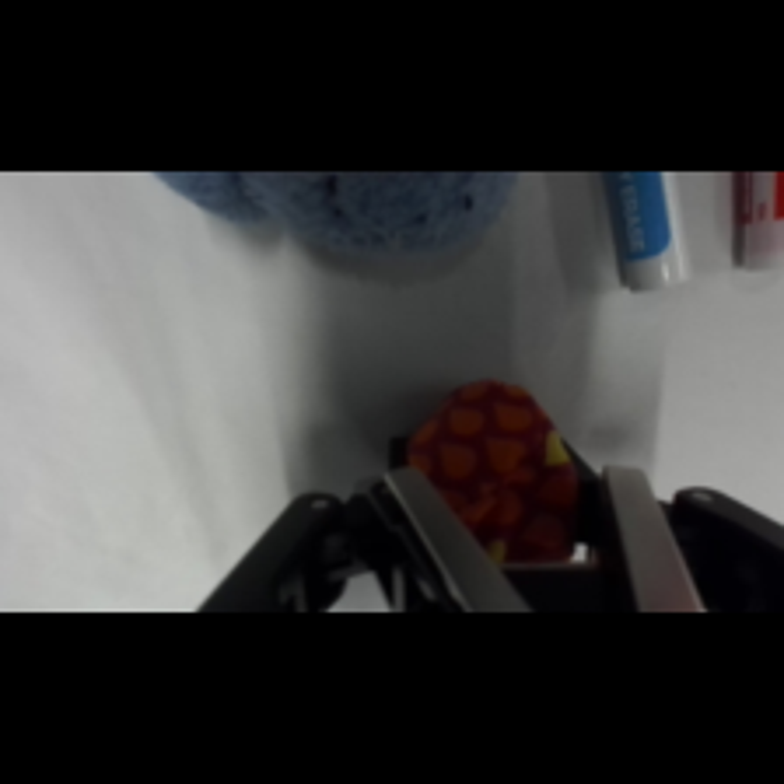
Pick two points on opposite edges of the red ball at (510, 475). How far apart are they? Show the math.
Real size ≈ 5.3 cm
Endpoints: (446, 404), (573, 544)
Size in the image = √((573 − 446)² + (544 − 404)²) = 189 px
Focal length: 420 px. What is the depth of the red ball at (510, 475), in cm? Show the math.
Depth = focal length × real size ÷ size in the image = 420 × 5.3 ÷ 189 = 11.8 cm
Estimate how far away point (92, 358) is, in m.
0.154
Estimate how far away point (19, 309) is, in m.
0.149
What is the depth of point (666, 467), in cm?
17.0
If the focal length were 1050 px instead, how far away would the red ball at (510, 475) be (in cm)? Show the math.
Depth = focal length × real size ÷ size in the image = 1050 × 5.3 ÷ 189 = 29.4 cm
